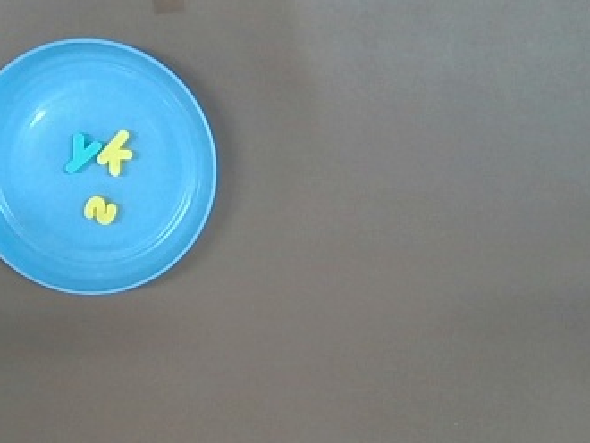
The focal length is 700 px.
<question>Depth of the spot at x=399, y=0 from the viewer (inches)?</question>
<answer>Estimated at 21.4 in.</answer>
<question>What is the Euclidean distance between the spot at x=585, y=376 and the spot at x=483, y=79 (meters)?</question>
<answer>My estimate is 0.265 m.</answer>
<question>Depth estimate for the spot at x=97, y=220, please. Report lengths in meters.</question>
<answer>Around 0.538 m.</answer>
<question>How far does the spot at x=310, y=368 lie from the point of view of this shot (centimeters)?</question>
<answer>Maybe 59.0 cm.</answer>
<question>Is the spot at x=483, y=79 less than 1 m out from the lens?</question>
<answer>Yes.</answer>
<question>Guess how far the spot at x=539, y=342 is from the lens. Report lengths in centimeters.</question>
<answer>It's roughly 60.9 cm from the lens.</answer>
